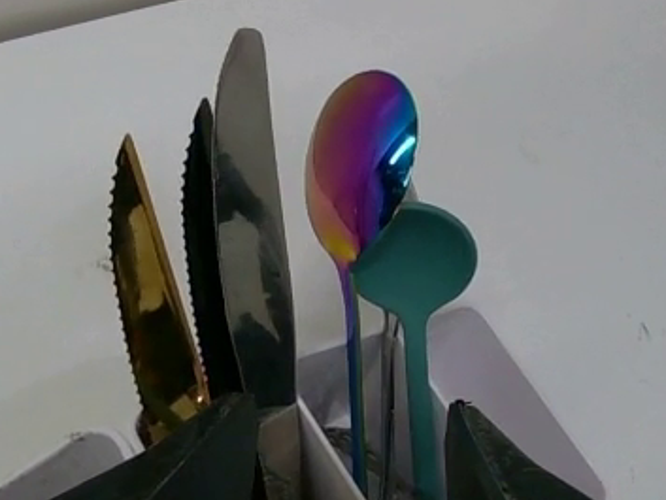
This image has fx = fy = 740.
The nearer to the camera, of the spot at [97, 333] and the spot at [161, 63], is the spot at [97, 333].
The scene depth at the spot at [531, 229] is 0.41 m.
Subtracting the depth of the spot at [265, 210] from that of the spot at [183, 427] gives -0.05 m.
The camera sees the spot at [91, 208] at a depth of 0.37 m.
